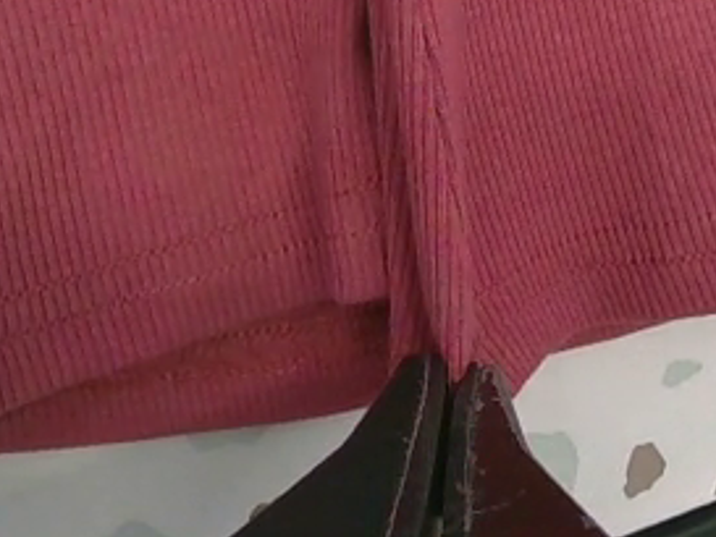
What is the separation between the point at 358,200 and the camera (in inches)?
6.11

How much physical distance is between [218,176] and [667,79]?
73 millimetres

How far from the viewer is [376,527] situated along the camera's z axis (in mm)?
89

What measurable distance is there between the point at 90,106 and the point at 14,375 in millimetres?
39

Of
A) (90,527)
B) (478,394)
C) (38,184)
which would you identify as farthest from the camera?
(90,527)

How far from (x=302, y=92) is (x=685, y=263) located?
0.223 ft

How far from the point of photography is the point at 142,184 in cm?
15.4

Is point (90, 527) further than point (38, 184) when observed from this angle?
Yes

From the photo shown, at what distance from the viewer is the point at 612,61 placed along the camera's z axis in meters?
0.160

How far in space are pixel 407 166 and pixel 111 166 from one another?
42 millimetres

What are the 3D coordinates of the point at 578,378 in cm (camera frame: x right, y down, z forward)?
(4.1, 2.0, 18.8)

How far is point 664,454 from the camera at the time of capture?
19.5cm

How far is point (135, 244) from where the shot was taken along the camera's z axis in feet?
0.502

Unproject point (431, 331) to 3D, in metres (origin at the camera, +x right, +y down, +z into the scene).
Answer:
(0.011, 0.009, 0.153)

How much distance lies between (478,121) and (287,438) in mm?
63

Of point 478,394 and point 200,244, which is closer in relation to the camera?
point 478,394

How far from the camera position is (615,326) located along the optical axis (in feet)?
0.573

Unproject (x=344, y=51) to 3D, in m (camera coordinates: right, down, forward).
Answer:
(-0.002, -0.033, 0.157)

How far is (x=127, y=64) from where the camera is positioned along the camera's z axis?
0.153 m

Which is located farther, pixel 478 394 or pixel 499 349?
pixel 499 349

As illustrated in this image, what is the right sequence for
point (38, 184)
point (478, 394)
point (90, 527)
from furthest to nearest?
point (90, 527) → point (38, 184) → point (478, 394)

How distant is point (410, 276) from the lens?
6.06 inches

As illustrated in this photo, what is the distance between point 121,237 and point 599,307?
0.251ft
